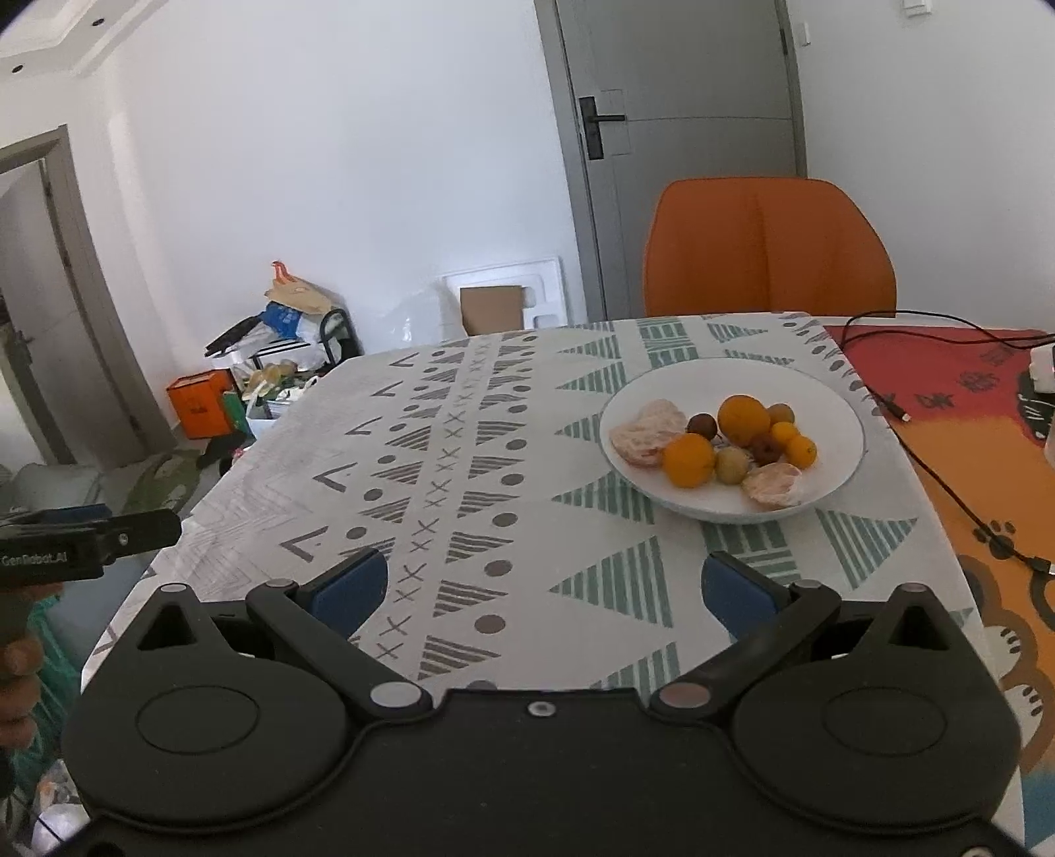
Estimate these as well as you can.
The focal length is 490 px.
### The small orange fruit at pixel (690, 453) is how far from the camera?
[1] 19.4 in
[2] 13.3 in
2

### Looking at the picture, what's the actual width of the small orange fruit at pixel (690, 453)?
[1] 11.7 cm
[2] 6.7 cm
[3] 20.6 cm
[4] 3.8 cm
4

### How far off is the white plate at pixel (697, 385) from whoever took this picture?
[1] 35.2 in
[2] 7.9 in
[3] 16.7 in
3

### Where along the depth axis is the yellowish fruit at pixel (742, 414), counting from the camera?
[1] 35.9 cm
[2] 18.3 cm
1

